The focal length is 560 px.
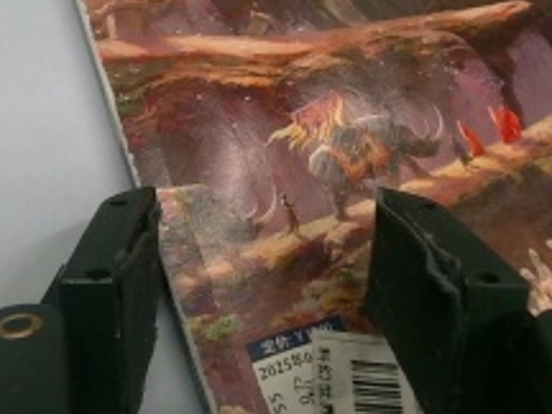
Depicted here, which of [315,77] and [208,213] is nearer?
[208,213]

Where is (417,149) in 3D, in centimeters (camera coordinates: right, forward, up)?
(2.9, 12.0, 1.2)

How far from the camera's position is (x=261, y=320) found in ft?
0.351

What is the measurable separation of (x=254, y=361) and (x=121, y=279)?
43 mm

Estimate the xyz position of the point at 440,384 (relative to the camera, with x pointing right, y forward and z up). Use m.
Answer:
(0.021, 0.076, -0.023)

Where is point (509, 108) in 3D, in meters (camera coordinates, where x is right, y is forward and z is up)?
(0.053, 0.134, 0.023)

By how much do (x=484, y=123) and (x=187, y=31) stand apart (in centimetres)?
7.2

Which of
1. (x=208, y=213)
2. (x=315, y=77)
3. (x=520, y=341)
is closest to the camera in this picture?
(x=520, y=341)

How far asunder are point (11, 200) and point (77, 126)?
0.90 inches

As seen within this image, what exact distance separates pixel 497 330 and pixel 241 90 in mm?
69

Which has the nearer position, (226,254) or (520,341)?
(520,341)

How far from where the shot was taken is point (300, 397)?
0.334 feet

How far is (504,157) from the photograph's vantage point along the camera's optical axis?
12.5cm

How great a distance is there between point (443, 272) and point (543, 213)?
51 millimetres

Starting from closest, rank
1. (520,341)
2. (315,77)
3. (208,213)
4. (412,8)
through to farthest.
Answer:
(520,341), (208,213), (315,77), (412,8)

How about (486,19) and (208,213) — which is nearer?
(208,213)

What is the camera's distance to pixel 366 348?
96 mm

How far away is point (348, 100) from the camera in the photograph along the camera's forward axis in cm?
12.3

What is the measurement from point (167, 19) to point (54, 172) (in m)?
0.048

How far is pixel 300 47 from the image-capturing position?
12.9 centimetres

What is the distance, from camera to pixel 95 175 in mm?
116

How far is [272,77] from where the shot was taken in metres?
0.121

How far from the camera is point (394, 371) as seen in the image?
0.309 ft
